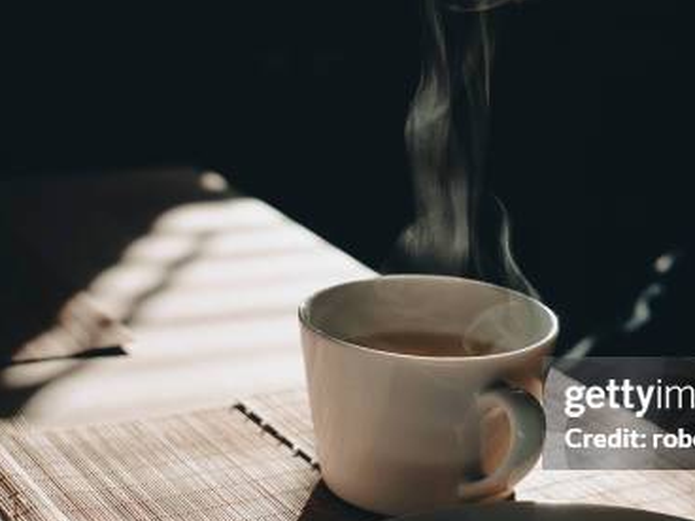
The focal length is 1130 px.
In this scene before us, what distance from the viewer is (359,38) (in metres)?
2.79

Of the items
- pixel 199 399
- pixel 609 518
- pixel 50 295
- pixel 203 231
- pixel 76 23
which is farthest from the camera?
pixel 76 23

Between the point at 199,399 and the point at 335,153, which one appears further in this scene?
the point at 335,153

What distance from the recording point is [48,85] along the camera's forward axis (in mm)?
2537

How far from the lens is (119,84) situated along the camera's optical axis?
2.62 m

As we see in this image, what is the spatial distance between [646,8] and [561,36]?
0.76ft

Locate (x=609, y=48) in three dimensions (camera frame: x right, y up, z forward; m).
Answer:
(0.65, 0.53, 2.77)

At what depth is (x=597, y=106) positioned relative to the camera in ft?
9.09

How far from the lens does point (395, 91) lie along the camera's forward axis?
284 cm

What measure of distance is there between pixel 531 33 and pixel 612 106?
0.90 feet

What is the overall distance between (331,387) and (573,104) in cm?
245

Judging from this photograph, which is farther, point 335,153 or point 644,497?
point 335,153

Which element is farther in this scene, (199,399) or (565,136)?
(565,136)

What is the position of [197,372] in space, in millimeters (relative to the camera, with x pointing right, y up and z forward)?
(-83, -62, 631)

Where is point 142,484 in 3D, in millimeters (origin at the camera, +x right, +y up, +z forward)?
(-88, -96, 492)

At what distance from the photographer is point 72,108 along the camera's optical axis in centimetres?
257

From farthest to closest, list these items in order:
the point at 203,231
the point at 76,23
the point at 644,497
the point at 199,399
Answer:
the point at 76,23, the point at 203,231, the point at 199,399, the point at 644,497

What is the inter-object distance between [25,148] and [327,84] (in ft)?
2.40

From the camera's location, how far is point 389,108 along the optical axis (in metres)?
2.84

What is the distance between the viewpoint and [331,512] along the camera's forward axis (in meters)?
0.46

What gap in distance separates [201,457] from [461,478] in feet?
0.45

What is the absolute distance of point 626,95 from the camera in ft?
9.07

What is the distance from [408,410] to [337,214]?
227cm
